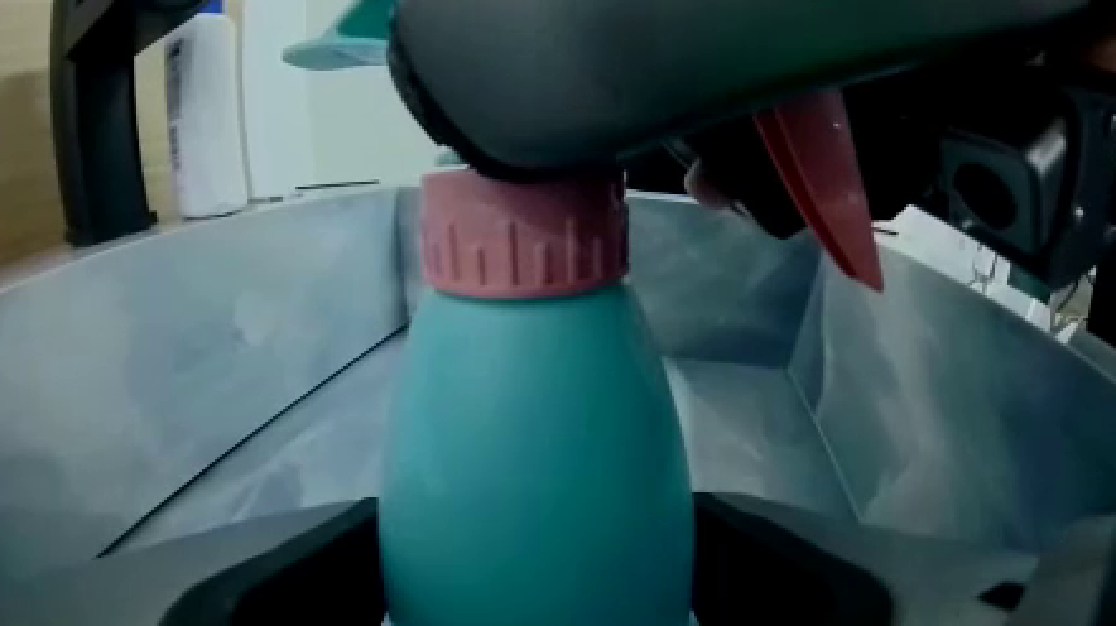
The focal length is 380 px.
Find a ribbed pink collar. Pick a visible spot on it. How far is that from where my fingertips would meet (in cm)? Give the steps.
Where the fingertips would meet: pixel (564, 487), depth ≈ 11.0 cm
Ribbed pink collar: pixel (521, 230), depth ≈ 5.4 cm
Forward = object depth − fingertip depth = 5.4 − 11.0 = -5.6 cm
Right of the fingertips ≈ -1.0 cm
Down from the fingertips ≈ -6.5 cm
Total distance = √(forward² + right² + down²) = √((-5.6)² + (-1.0)² + (-6.5)²) = 8.6 cm
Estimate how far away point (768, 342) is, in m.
0.27
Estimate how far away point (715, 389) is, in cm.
25.0
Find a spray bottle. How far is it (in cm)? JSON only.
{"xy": [539, 503], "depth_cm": 5.4}
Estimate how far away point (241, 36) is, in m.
0.25
